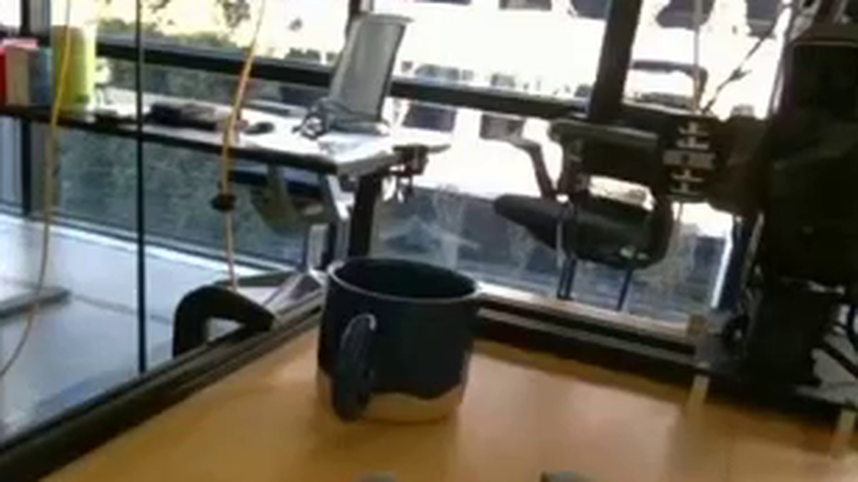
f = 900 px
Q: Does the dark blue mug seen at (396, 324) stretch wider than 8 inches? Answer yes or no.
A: No
